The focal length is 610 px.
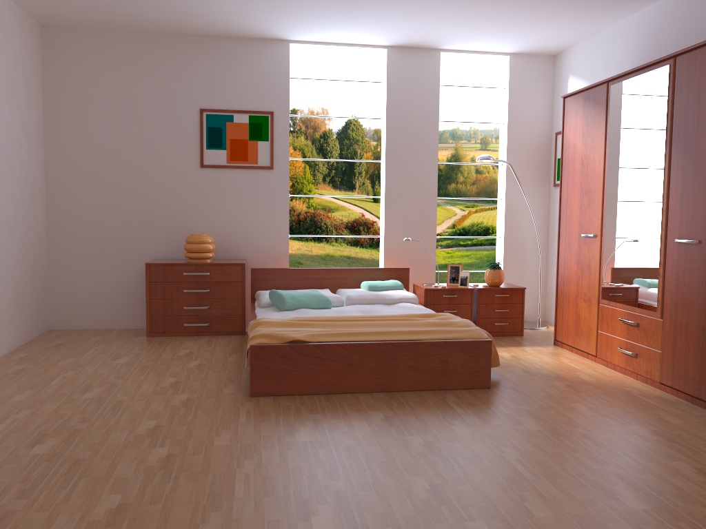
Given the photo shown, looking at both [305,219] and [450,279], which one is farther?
[305,219]

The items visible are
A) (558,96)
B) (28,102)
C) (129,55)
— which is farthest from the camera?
(558,96)

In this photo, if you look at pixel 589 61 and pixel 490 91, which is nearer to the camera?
pixel 589 61

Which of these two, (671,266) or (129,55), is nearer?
(671,266)

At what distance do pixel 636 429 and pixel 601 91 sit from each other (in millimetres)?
2437

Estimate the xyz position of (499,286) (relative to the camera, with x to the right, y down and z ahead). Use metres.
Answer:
(1.27, 0.19, 5.31)

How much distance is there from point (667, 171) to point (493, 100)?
4.30m

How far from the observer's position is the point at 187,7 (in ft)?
15.3

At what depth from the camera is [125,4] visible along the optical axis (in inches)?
181

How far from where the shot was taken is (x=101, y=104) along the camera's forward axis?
17.3 ft

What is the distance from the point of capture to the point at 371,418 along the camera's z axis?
10.2 ft

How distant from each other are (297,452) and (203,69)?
388cm

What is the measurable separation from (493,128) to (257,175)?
3.51 metres

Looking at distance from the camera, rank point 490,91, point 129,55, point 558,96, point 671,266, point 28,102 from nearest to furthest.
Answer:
point 671,266 < point 28,102 < point 129,55 < point 558,96 < point 490,91

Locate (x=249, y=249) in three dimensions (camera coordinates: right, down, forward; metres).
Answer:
(-0.95, -0.14, 5.57)

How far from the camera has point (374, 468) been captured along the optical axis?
98.0 inches

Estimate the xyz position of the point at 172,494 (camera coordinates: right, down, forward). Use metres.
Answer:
(-0.66, 0.84, 2.23)

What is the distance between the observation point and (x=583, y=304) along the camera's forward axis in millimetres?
4531

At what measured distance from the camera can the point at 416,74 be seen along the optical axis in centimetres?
569

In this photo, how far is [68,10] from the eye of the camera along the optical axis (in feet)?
15.6

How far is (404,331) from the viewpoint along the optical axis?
370 cm

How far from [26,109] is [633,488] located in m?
4.88

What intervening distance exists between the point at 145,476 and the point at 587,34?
4.87 m
